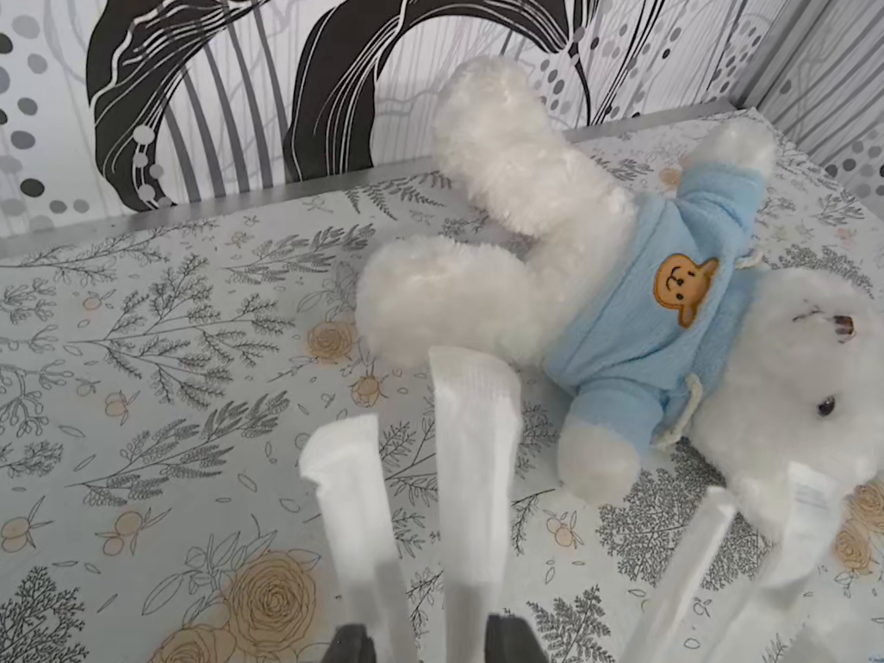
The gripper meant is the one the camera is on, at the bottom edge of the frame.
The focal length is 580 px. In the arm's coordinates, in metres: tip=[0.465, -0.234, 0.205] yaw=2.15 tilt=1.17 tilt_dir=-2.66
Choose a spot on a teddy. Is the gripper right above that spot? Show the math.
Teddy: pixel (642, 323)
Where the gripper would land: (425, 644)
Gap right in the picture ≈ 0.144 m
Gap up in the picture ≈ 0.175 m
Picture right, in the arm's axes = (cos(yaw), sin(yaw)) = (cos(2.15), sin(2.15)) = (-0.547, 0.837)
Picture up, in the arm's axes = (-sin(yaw), cos(yaw)) = (-0.837, -0.547)
Move = gap right · picture right + gap up · picture up = 0.144 · (-0.547, 0.837) + 0.175 · (-0.837, -0.547) = (-0.225, 0.025) m
New position = tip + move = (0.465, -0.234) + (-0.225, 0.025) = (0.240, -0.209) m
Length of the move = √((-0.225)² + 0.025²) = 0.226 m
Lined up (within 0.02 m)? 0.226 ≥ 0.02, so no
